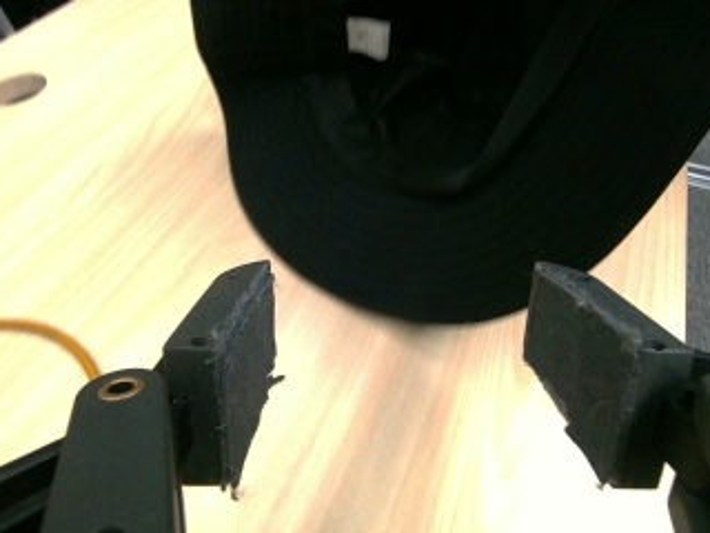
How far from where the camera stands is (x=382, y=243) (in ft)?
0.894

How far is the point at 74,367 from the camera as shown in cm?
23.9

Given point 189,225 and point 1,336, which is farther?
point 189,225

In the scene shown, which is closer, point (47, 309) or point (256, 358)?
point (256, 358)

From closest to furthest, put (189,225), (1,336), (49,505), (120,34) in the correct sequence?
(49,505) < (1,336) < (189,225) < (120,34)

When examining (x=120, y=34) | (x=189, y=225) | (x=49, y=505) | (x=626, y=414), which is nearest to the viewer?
(x=49, y=505)

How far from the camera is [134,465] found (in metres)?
0.052

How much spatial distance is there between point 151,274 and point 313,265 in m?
0.093

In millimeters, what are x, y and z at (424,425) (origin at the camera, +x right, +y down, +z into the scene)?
(31, 71, 215)

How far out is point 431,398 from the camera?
223 mm

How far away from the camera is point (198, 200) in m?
0.311

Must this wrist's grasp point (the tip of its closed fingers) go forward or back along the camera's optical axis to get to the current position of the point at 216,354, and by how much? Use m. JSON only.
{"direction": "back", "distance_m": 0.044}

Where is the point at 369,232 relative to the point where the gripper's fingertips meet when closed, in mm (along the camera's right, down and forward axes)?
(-2, -27, 164)

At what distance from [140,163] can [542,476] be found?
0.310 meters

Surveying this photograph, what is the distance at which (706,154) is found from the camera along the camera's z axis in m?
1.316

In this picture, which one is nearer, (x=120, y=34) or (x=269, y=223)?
(x=269, y=223)

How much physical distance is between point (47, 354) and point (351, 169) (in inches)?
7.66

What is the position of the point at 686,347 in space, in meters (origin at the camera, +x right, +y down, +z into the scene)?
(0.048, 0.012, 0.068)

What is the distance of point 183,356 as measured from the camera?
0.228ft

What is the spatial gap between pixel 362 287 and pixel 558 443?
0.389 feet

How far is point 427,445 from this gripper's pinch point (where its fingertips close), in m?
0.121

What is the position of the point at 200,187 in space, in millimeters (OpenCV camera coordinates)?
(-102, -52, 319)

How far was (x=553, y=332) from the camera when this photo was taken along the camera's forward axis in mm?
92

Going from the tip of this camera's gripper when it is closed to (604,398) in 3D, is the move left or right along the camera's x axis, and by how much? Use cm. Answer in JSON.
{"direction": "right", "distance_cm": 2.9}

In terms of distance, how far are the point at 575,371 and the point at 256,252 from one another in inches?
8.71

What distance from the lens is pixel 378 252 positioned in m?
0.270

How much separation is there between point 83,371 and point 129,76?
0.281m
